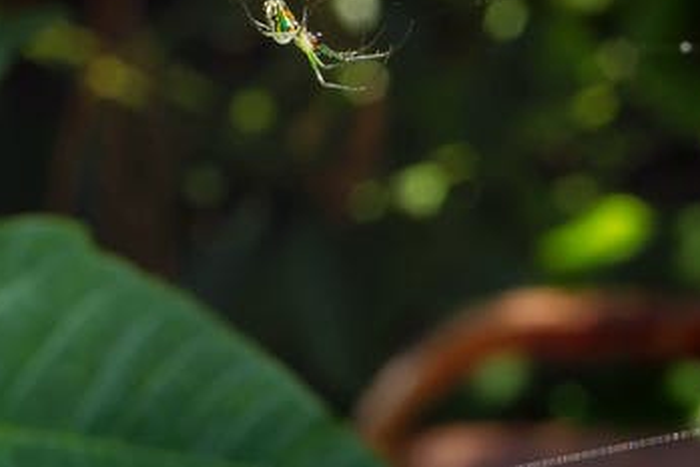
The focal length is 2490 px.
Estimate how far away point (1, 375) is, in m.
0.235
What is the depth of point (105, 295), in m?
0.244
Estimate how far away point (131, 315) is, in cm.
24.6
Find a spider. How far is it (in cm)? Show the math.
Location: (309, 43)
Opposite edges: (265, 15), (364, 89)
Span in the image = √((364 − 265)² + (89 − 15)²) = 124 px
Actual span ≈ 1.3 cm
Distance from the camera = focal length × actual span / span in the image = 2490 × 1.3 / 124 = 26.1 cm
